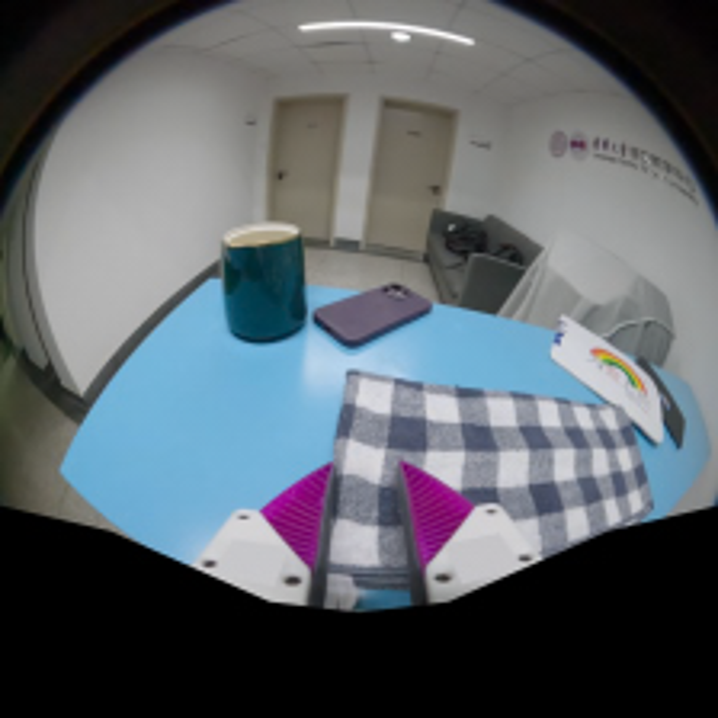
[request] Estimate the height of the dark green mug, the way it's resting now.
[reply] Its top is 12 cm up.
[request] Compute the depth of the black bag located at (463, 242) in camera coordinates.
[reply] I'd estimate 240 cm.
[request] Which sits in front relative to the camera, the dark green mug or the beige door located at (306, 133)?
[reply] I'd say the dark green mug.
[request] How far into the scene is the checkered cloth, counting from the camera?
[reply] Looks like 19 cm.
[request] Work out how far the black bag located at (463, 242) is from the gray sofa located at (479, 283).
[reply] 105 cm
